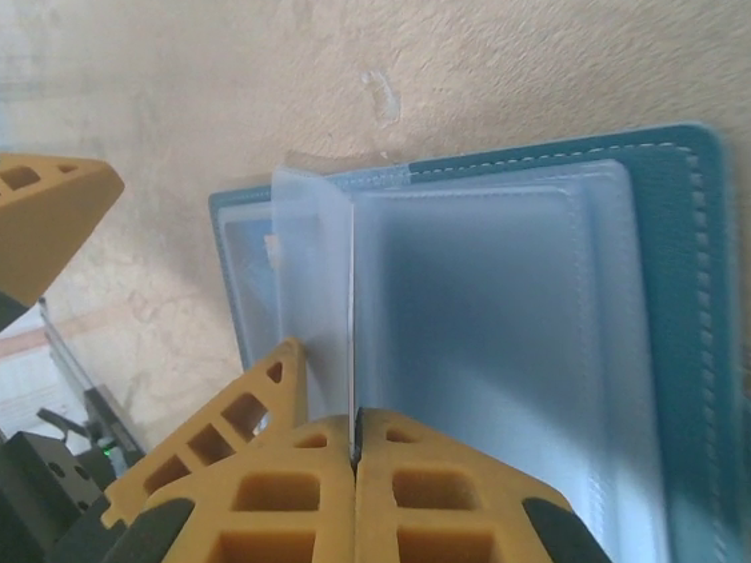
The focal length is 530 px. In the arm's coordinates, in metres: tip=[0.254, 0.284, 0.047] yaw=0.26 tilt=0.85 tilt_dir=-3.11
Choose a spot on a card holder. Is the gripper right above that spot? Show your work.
Card holder: pixel (704, 307)
Where the gripper would land: (468, 377)
Error right in the image ≈ 0.041 m
Error up in the image ≈ 0.029 m
Image right, in the arm's axes = (cos(yaw), sin(yaw)) = (cos(0.26), sin(0.26)) = (0.966, 0.257)
Image up, in the arm's axes = (-sin(yaw), cos(yaw)) = (-0.257, 0.966)
Move = error right * image right + error up * image up = 0.041 * (0.966, 0.257) + 0.029 * (-0.257, 0.966) = (0.032, 0.039) m
Target = tip + move = (0.254, 0.284) + (0.032, 0.039) = (0.286, 0.323) m
Length of the move = sqrt(0.032^2 + 0.039^2) = 0.050 m
Lined up (within 0.02 m)? 0.050 >= 0.02, so no
